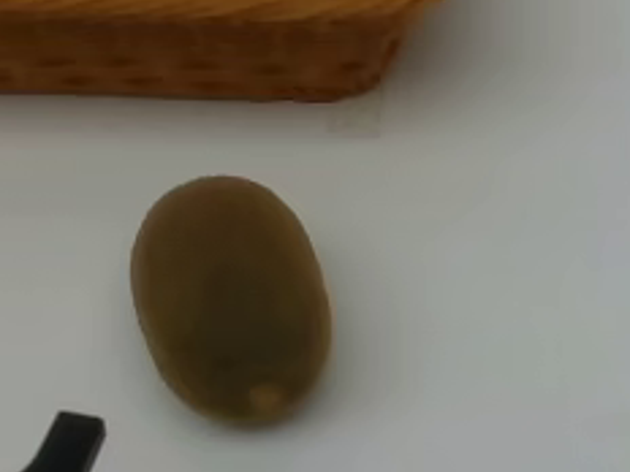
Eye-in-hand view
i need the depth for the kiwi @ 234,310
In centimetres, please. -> about 44.3 centimetres
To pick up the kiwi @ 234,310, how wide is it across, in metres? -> about 0.054 metres
